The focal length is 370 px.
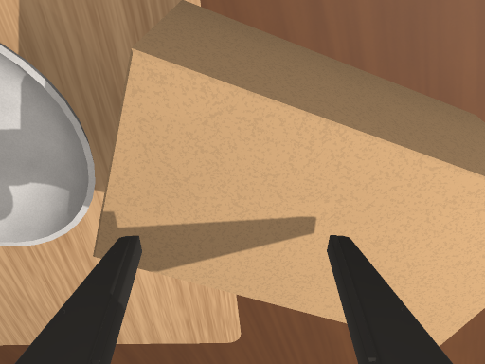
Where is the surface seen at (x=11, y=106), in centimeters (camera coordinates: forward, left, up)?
(17.9, 11.2, 3.6)

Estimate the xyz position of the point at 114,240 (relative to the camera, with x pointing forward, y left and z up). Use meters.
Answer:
(0.127, 0.044, -0.020)

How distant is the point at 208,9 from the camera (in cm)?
15.5

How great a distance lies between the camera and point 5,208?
0.665 ft

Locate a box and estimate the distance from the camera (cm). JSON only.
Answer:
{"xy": [293, 173], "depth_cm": 10.9}

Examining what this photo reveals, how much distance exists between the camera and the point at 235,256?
12.9cm

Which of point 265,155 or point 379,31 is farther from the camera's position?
point 379,31

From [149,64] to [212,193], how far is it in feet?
0.137

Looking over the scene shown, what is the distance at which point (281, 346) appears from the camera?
0.292 m

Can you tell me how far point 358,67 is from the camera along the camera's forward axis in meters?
0.167

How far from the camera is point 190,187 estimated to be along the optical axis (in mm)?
113

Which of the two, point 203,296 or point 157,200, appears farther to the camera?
point 203,296

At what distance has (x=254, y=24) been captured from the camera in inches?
6.24

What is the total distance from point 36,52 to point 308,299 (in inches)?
6.28

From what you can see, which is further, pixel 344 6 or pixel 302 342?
pixel 302 342

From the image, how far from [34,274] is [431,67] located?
269mm

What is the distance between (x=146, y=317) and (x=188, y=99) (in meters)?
0.225

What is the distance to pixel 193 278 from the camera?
0.447 feet
